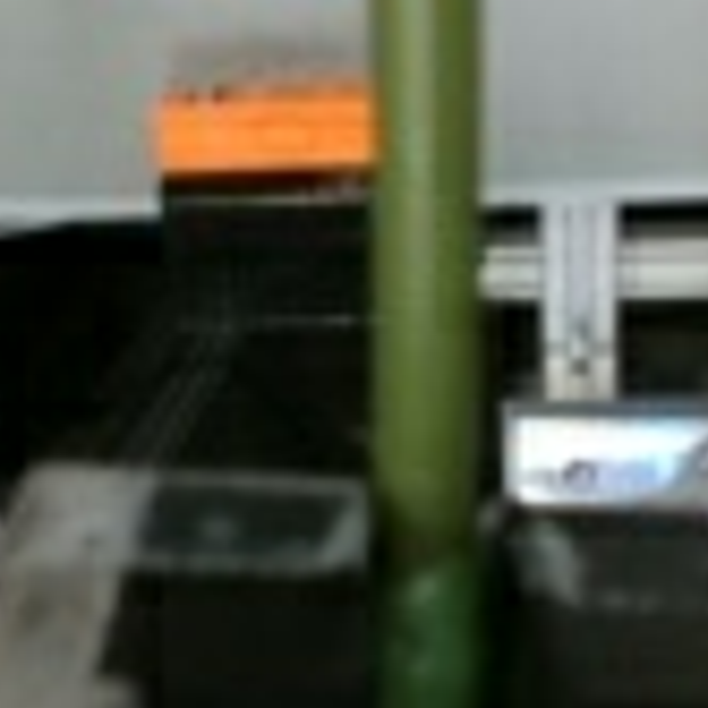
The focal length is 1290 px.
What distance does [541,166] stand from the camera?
0.912 ft

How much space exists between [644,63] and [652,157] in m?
0.020

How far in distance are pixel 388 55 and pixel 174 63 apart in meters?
0.218

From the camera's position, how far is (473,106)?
0.073 m

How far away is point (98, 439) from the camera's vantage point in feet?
3.241

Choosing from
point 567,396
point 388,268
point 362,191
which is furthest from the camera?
point 567,396

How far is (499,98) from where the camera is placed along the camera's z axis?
273 millimetres

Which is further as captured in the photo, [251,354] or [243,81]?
[251,354]

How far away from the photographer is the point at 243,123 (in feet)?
0.890

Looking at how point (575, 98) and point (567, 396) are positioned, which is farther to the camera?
point (567, 396)

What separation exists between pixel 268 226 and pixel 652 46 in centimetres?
8.6

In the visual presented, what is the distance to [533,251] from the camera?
2.113 ft

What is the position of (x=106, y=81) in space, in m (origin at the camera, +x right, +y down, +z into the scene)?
(-0.053, -0.059, 0.285)

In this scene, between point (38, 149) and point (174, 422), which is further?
point (174, 422)

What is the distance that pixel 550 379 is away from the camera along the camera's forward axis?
0.435m

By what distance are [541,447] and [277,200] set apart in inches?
7.88

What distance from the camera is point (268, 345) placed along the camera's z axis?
1.040 meters

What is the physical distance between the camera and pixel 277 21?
0.898 ft

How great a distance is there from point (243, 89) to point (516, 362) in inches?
12.43

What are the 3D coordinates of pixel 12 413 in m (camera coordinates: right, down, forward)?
(-0.239, 0.042, 0.909)

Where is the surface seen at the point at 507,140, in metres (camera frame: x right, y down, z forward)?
(0.033, -0.045, 0.277)

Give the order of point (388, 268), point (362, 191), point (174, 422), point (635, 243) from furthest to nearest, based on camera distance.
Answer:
point (174, 422)
point (635, 243)
point (362, 191)
point (388, 268)
